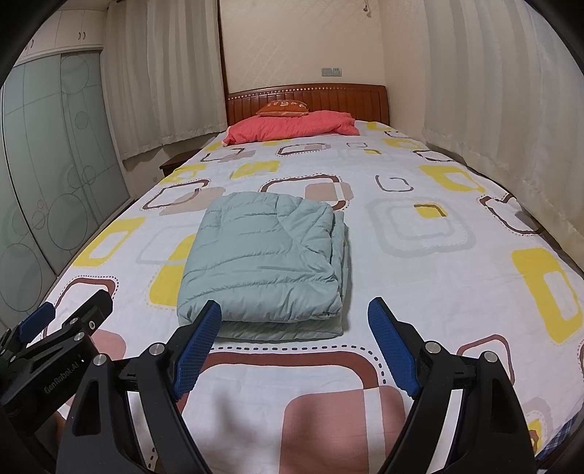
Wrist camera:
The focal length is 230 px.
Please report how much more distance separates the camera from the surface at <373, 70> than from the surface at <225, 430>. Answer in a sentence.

That's about 1224 mm.

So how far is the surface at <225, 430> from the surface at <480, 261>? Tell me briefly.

Roughly 500 mm in a straight line.

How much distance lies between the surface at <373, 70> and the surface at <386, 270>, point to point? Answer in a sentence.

I'd say 1932 mm.

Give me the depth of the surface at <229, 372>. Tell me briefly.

Approximately 234 mm.

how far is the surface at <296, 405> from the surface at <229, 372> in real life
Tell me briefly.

approx 91 mm

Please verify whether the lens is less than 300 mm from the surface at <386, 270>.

No

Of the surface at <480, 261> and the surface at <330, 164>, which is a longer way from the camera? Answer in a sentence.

The surface at <330, 164> is deeper.

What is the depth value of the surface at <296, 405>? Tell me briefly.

200 mm from the camera.

